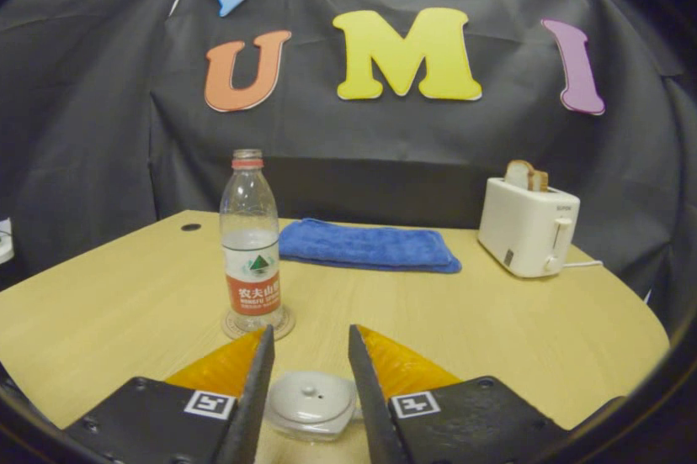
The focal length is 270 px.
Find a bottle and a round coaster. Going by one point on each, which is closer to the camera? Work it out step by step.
Bottle: at (249, 210), depth ~ 26.0 cm
Round coaster: at (283, 328), depth ~ 29.3 cm
Compare the depths: 26.0 < 29.3
Closer: bottle
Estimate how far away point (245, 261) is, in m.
0.263
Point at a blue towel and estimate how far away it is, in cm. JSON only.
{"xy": [384, 248], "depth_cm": 49.8}
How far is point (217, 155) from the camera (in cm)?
82.0
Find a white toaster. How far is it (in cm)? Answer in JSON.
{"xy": [530, 217], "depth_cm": 34.0}
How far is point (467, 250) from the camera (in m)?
0.507
